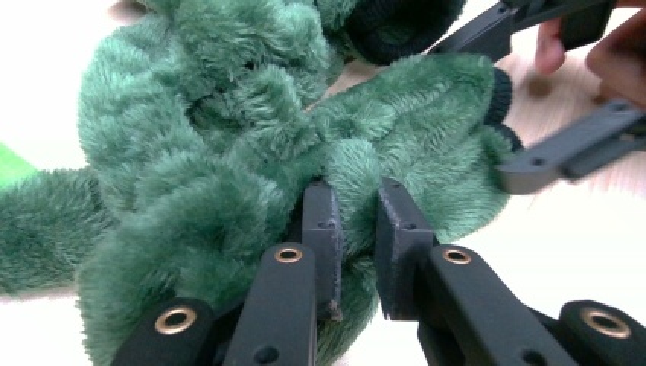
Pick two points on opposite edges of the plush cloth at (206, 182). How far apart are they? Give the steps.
True span ≈ 15.7 cm
Endpoints: (23, 182), (497, 182)
Span in the image = 497 - 23 = 474 px
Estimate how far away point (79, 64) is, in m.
0.133
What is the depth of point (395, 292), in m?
0.077
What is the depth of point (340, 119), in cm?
9.7
